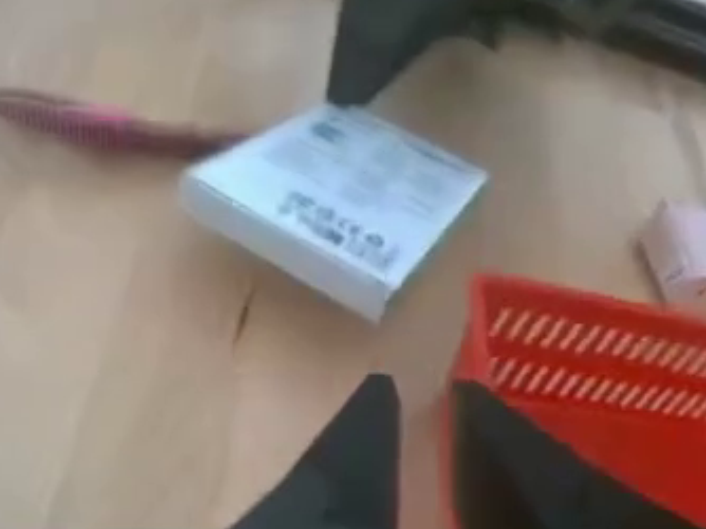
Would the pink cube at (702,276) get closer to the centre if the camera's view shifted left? no
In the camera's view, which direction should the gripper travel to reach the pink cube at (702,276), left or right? right
